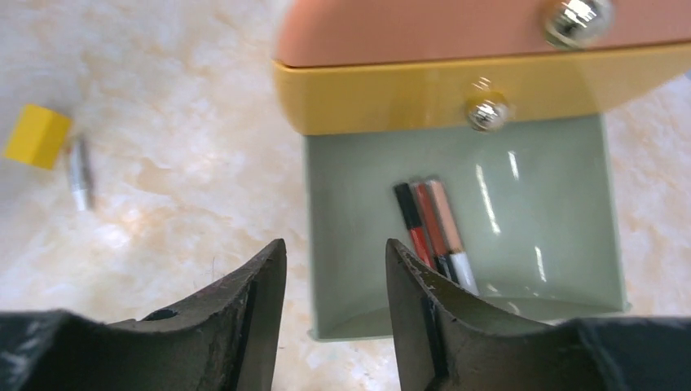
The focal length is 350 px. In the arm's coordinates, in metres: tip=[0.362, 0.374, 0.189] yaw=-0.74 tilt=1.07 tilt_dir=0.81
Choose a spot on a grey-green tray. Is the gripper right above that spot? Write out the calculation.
Grey-green tray: pixel (524, 175)
Going straight down, the gripper lands at: (332, 256)
Error right in the image ≈ 0.164 m
Error up in the image ≈ 0.071 m
Image right, in the arm's axes = (cos(yaw), sin(yaw)) = (cos(-0.74), sin(-0.74)) = (0.738, -0.674)
Image up, in the arm's axes = (-sin(yaw), cos(yaw)) = (0.674, 0.738)
Move = error right × image right + error up × image up = 0.164 × (0.738, -0.674) + 0.071 × (0.674, 0.738) = (0.169, -0.058) m
New position = tip + move = (0.362, 0.374) + (0.169, -0.058) = (0.531, 0.316) m
Distance to move = √(0.169² + (-0.058)²) = 0.179 m
Lined up (within 0.02 m)? 0.179 ≥ 0.02, so no
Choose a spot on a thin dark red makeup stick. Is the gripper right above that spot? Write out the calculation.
Thin dark red makeup stick: pixel (402, 189)
Going straight down, the gripper lands at: (332, 256)
Error right in the image ≈ 0.061 m
Error up in the image ≈ 0.060 m
Image right, in the arm's axes = (cos(yaw), sin(yaw)) = (cos(-0.74), sin(-0.74)) = (0.738, -0.674)
Image up, in the arm's axes = (-sin(yaw), cos(yaw)) = (0.674, 0.738)
Move = error right × image right + error up × image up = 0.061 × (0.738, -0.674) + 0.060 × (0.674, 0.738) = (0.085, 0.003) m
New position = tip + move = (0.362, 0.374) + (0.085, 0.003) = (0.447, 0.377) m
Distance to move = √(0.085² + 0.003²) = 0.085 m
Lined up (within 0.02 m)? 0.085 ≥ 0.02, so no
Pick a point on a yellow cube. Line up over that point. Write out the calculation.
Yellow cube: pixel (41, 128)
Going straight down, the gripper lands at: (332, 256)
Error right in the image ≈ -0.248 m
Error up in the image ≈ 0.107 m
Image right, in the arm's axes = (cos(yaw), sin(yaw)) = (cos(-0.74), sin(-0.74)) = (0.738, -0.674)
Image up, in the arm's axes = (-sin(yaw), cos(yaw)) = (0.674, 0.738)
Move = error right × image right + error up × image up = -0.248 × (0.738, -0.674) + 0.107 × (0.674, 0.738) = (-0.111, 0.246) m
New position = tip + move = (0.362, 0.374) + (-0.111, 0.246) = (0.251, 0.620) m
Distance to move = √((-0.111)² + 0.246²) = 0.270 m
Lined up before the move (within 0.02 m)? 0.270 ≥ 0.02, so no
